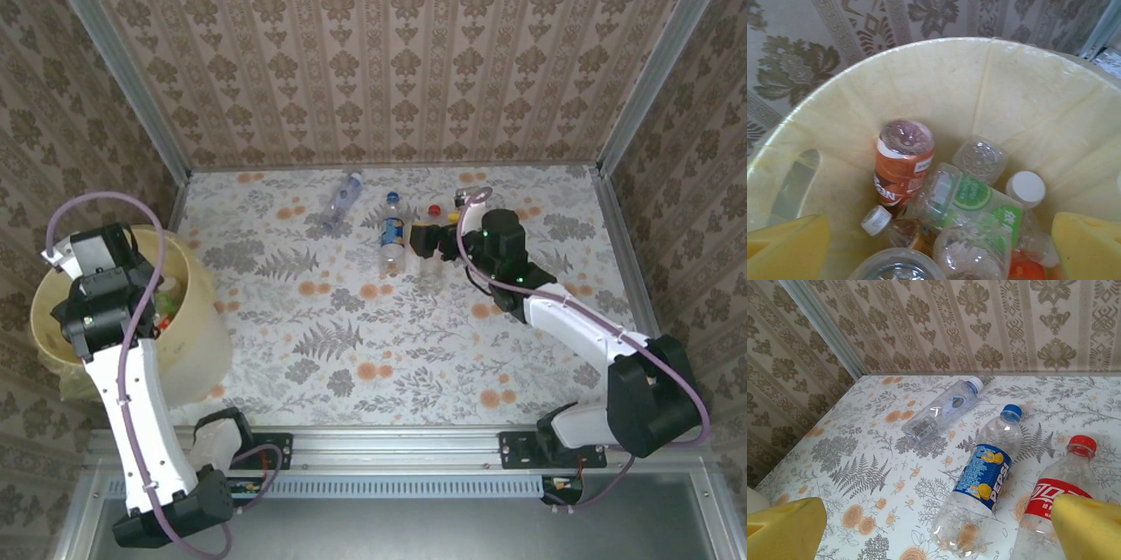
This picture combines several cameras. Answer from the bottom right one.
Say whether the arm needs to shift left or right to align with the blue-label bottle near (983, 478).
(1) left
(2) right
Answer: 2
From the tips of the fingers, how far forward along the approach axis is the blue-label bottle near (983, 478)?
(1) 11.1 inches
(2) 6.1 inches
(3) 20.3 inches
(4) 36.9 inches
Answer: 2
